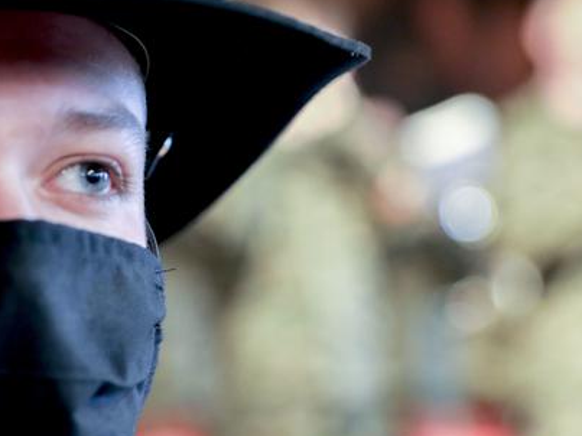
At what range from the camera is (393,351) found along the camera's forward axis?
534cm

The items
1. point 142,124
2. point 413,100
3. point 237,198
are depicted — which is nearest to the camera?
point 142,124

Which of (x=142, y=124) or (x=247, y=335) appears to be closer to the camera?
(x=142, y=124)

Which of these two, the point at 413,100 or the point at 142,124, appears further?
the point at 413,100

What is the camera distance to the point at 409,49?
6.28m

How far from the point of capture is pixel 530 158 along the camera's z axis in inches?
184

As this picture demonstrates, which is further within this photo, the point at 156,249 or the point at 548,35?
the point at 548,35

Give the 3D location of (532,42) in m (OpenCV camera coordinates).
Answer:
(0.74, -0.54, 4.85)

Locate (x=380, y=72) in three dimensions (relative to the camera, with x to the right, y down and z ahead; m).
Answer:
(0.35, -0.57, 6.20)

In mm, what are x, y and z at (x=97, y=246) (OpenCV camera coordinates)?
(-135, 20, 1089)

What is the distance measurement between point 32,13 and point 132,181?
0.15 m

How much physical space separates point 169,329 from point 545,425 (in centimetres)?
113

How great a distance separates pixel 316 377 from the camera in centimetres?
451

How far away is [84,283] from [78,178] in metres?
0.11

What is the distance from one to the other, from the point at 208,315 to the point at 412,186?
35.6 inches

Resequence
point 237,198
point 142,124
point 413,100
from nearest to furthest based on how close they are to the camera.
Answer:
point 142,124 < point 237,198 < point 413,100

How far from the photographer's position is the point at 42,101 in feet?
3.63

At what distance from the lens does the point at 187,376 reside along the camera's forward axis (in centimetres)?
462

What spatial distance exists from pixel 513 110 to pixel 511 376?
84 centimetres

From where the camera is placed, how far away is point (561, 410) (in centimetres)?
460

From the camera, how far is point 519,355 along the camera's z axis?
16.0 ft

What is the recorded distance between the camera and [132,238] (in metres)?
1.19

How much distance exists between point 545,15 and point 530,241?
694mm
